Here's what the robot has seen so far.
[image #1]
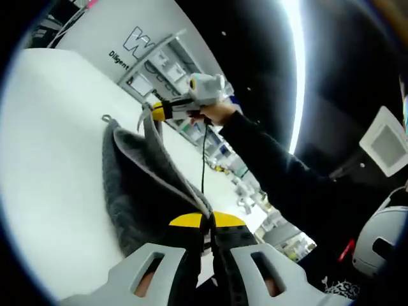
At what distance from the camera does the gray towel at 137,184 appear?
Roughly 0.19 m.
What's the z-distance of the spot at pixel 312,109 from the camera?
Around 2.11 m.
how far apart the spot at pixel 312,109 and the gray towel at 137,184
About 3.18 m.
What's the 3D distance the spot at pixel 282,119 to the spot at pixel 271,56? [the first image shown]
I get 1.96 m.
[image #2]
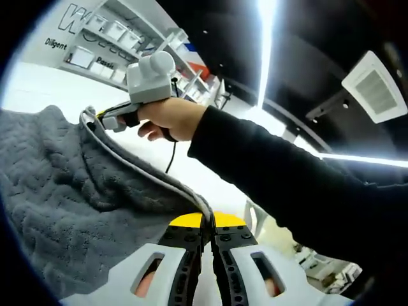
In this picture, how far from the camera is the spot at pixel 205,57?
About 3.59 m.
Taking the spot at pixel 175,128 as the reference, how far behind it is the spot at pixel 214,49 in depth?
That's about 2.76 m.
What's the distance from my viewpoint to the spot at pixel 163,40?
It's roughly 1.76 m from the lens.
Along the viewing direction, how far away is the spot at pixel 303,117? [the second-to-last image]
About 2.56 m from the camera.
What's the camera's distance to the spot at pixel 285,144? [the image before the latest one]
Looks like 4.32 m.
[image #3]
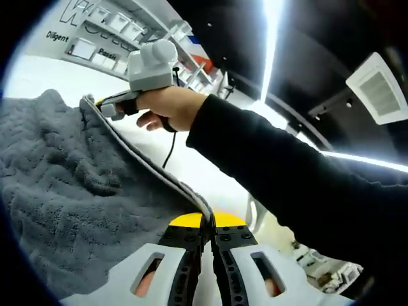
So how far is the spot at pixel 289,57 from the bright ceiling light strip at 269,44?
It comes to 0.69 m.
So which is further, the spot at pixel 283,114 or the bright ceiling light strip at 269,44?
The spot at pixel 283,114.
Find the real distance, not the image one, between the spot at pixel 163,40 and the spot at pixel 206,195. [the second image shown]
Best guess: 2.71 m.
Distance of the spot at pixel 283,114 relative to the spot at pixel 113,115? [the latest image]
About 5.75 m apart.
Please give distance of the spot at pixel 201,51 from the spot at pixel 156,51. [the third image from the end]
Estimated: 1.44 m.
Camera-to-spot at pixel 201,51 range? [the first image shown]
Maybe 2.51 m.
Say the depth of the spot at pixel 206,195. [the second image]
Depth: 0.29 m.
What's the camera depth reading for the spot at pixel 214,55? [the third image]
3.64 m from the camera.
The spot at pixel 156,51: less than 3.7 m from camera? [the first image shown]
yes
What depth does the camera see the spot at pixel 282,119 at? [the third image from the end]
It's roughly 3.33 m from the lens.
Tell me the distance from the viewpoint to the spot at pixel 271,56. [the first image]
It's roughly 1.86 m from the lens.
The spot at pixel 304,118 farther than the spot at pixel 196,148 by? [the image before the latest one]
The gap is 3.36 m.
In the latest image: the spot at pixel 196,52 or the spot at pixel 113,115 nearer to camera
Should be the spot at pixel 113,115.
